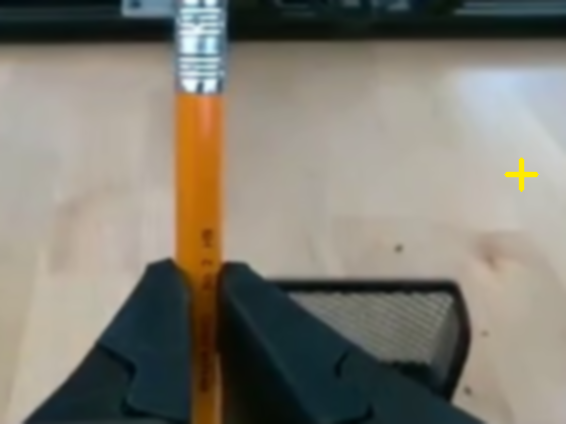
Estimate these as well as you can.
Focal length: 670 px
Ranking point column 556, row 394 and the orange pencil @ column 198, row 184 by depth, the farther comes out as point column 556, row 394.
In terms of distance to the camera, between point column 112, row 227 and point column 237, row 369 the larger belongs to point column 112, row 227.
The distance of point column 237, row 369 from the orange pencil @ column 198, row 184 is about 2.8 centimeters.
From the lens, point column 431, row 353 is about 24.2 centimeters away.
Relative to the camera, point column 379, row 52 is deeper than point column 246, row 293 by 39.0 centimeters.
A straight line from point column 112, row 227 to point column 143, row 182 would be 3.8 centimeters long.
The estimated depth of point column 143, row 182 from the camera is 34.9 centimeters.
